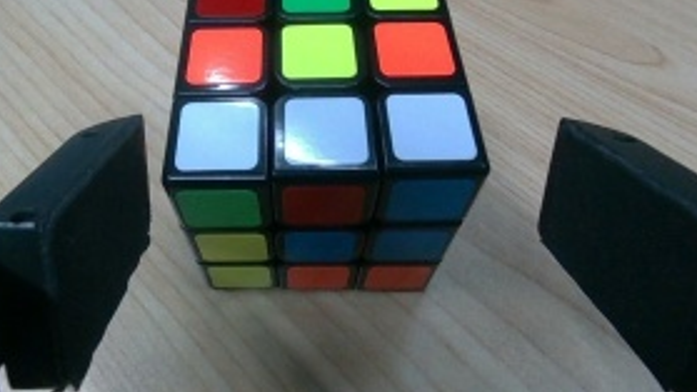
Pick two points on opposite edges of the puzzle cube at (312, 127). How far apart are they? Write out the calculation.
Real size ≈ 4.7 cm
Opposite edges: (171, 127), (478, 127)
Size in pixels = 478 − 171 = 307 px
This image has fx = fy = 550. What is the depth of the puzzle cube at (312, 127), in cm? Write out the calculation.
Depth = focal length × real size ÷ size in pixels = 550 × 4.7 ÷ 307 = 8.4 cm
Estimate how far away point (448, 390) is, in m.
0.122
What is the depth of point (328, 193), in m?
0.081
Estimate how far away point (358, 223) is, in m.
0.089
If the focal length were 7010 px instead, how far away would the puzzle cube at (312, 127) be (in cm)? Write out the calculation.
Depth = focal length × real size ÷ size in pixels = 7010 × 4.7 ÷ 307 = 107.3 cm
